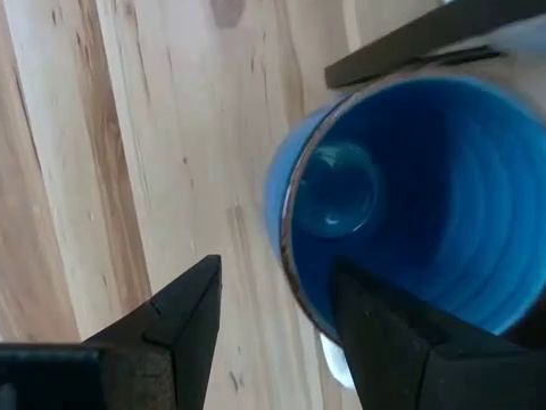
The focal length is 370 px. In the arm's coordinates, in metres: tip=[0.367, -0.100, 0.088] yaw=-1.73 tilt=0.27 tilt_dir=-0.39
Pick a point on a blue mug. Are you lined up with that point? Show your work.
Blue mug: at (427, 194)
Where the gripper would land: (255, 227)
Offset right in the image: about 0.071 m
Offset up in the image: about 0.019 m
Image right, in the arm's axes = (cos(yaw), sin(yaw)) = (cos(-1.73), sin(-1.73)) = (-0.159, -0.987)
Image up, in the arm's axes = (-sin(yaw), cos(yaw)) = (0.987, -0.159)
Move = offset right * image right + offset up * image up = 0.071 * (-0.159, -0.987) + 0.019 * (0.987, -0.159) = (0.007, -0.073) m
Target = tip + move = (0.367, -0.100) + (0.007, -0.073) = (0.374, -0.173) m
Distance to move = sqrt(0.007^2 + (-0.073)^2) = 0.073 m
Lined up (within 0.02 m)? 0.073 >= 0.02, so no
